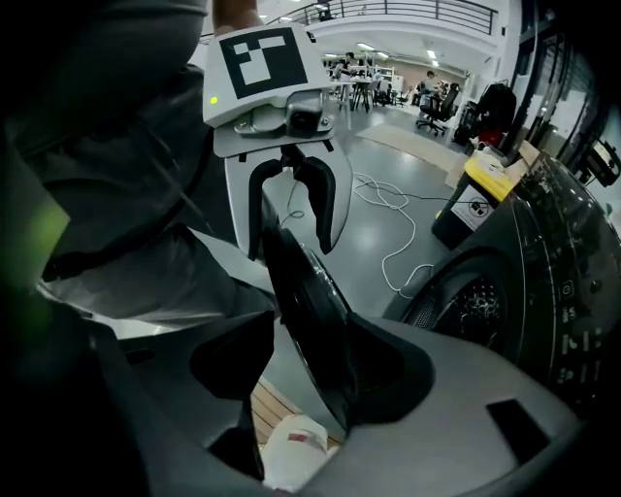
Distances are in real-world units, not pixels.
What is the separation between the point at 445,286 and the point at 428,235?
749 millimetres

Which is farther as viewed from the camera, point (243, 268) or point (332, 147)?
point (243, 268)

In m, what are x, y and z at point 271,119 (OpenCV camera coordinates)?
(-0.030, -0.096, 0.093)

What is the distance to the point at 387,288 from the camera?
83.1 centimetres

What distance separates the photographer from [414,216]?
3.470 feet

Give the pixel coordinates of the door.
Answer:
(309, 319)

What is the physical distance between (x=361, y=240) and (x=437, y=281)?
24.08 inches

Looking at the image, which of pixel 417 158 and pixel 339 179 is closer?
pixel 339 179

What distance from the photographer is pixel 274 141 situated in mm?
108

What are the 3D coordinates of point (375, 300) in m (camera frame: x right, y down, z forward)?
(0.392, 0.336, 0.810)

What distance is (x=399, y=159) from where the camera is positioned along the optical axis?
1.49 metres

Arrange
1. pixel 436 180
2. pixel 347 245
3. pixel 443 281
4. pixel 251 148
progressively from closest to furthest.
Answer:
pixel 251 148 → pixel 443 281 → pixel 347 245 → pixel 436 180

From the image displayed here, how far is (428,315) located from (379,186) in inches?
46.27

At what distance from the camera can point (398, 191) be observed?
121.4 cm

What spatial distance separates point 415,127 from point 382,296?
3.48 meters

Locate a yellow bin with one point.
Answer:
[483,177]

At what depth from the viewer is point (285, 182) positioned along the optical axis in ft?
4.75

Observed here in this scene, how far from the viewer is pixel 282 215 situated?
1221mm

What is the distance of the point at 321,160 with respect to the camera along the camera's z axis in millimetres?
125
